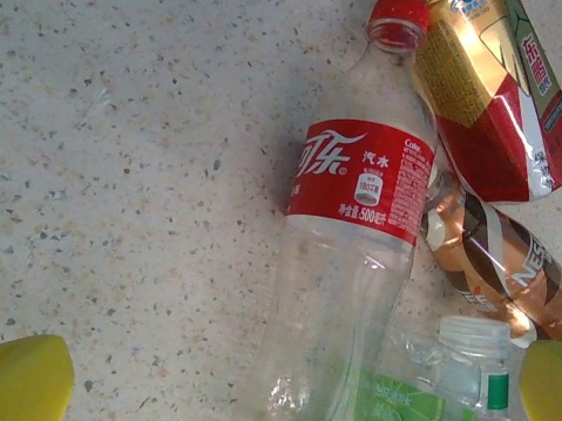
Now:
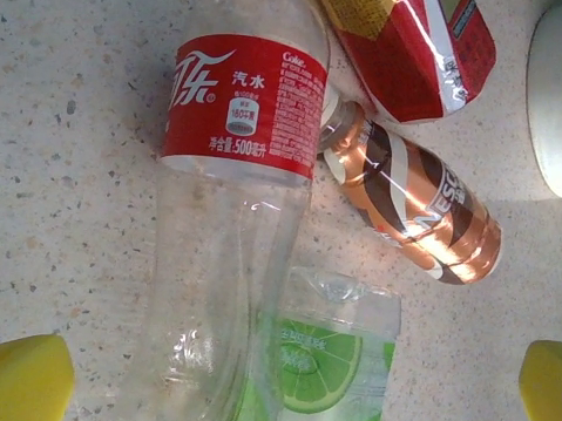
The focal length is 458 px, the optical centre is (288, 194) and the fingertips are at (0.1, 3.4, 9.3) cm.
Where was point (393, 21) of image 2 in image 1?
[489, 113]
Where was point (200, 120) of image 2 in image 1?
[331, 188]
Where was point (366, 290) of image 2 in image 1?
[449, 355]
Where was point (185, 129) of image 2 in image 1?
[317, 194]
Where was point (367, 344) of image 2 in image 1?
[449, 407]
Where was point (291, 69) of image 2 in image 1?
[410, 153]
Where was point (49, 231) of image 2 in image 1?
[188, 265]
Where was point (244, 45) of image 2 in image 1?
[374, 130]
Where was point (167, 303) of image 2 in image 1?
[273, 341]
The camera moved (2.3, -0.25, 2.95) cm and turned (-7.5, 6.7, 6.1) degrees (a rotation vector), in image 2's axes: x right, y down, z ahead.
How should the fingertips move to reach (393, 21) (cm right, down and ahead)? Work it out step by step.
Same point in image 1: (489, 113)
Lens distortion: small
Corrected for the turn = (489, 113) rotated by (7.5, -6.7, -6.1) degrees = (421, 36)
Disparity in x = 421 - 393 = 28 px
Pixels from centre = 421 - 288 = 133 px
Depth = (focal length · move right - pixels from centre · move ahead) / disparity = (458 · 2.3 - 133 · 2.95) / 28 = (1053.4 - 392.35) / 28 = 661.05 / 28 = 23.6 cm
Right of the camera = (x - centre x) · depth / focal length = (393 - 288) · 23.6 / 458 = 5.4 cm
Down from the camera = (y - centre y) · depth / focal length = (21 - 194) · 23.6 / 458 = -8.9 cm
Offset = (right, down, depth) - fingertips = (5.4, -8.9, 23.6) - (0.1, 3.4, 9.3) = (5.3, -12.3, 14.3) cm
Is that point where the fingertips would close? no
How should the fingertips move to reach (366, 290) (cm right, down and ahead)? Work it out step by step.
Same point in image 1: (449, 355)
Lens distortion: small
Corrected for the turn = (449, 355) rotated by (7.5, -6.7, -6.1) degrees = (399, 272)
Disparity in x = 399 - 366 = 33 px
Pixels from centre = 399 - 288 = 111 px
Depth = (focal length · move right - pixels from centre · move ahead) / disparity = (458 · 2.3 - 111 · 2.95) / 33 = (1053.4 - 327.45) / 33 = 725.95 / 33 = 22.0 cm
Right of the camera = (x - centre x) · depth / focal length = (366 - 288) · 22.0 / 458 = 3.7 cm
Down from the camera = (y - centre y) · depth / focal length = (290 - 194) · 22.0 / 458 = 4.6 cm
Offset = (right, down, depth) - fingertips = (3.7, 4.6, 22.0) - (0.1, 3.4, 9.3) = (3.6, 1.2, 12.7) cm
Is that point where the fingertips would close? no
